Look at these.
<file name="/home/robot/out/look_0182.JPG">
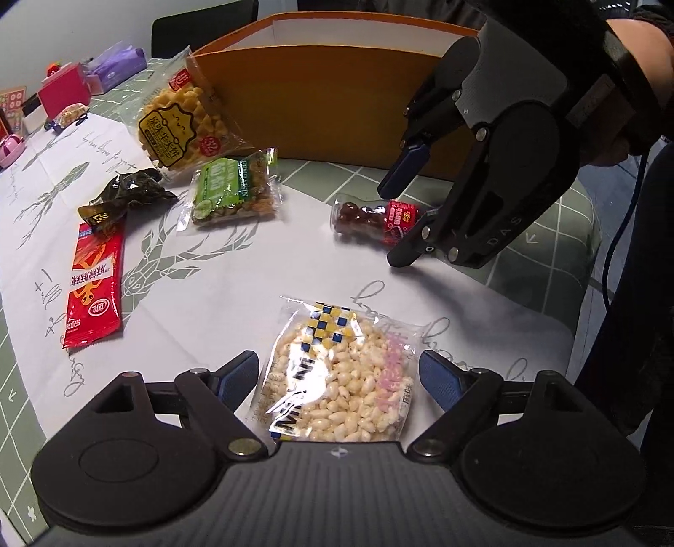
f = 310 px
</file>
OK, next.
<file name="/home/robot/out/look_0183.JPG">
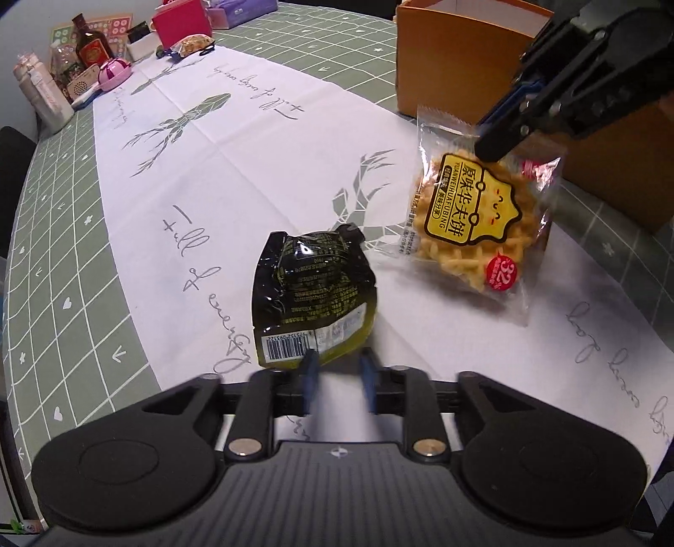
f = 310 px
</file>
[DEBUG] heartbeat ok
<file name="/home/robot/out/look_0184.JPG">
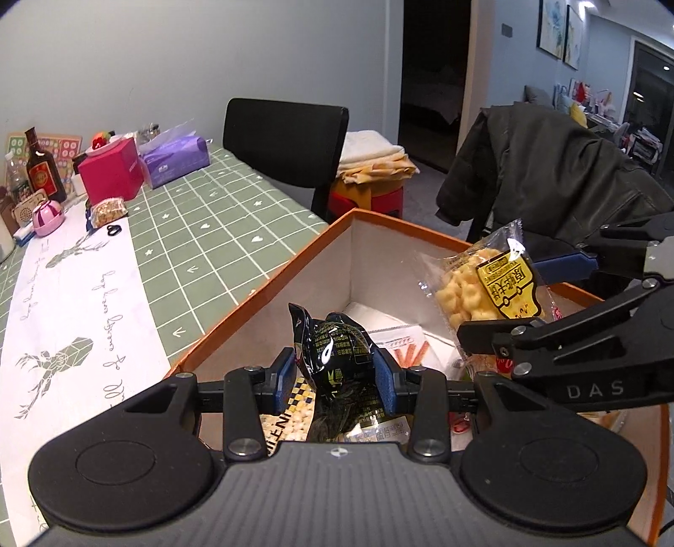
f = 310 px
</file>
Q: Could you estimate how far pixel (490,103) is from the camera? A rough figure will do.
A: Around 69 inches.
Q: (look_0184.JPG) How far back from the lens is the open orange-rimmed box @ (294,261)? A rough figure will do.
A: Around 8 inches.
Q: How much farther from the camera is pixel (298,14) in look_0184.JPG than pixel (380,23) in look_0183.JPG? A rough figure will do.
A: 13 inches.
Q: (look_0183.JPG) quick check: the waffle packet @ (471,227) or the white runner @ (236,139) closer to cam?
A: The waffle packet.
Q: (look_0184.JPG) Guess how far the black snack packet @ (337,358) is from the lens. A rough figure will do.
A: Around 5 inches.
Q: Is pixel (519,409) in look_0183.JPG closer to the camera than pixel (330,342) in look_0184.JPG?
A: Yep.
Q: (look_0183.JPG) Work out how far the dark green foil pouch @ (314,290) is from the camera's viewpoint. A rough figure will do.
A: Around 5 inches.
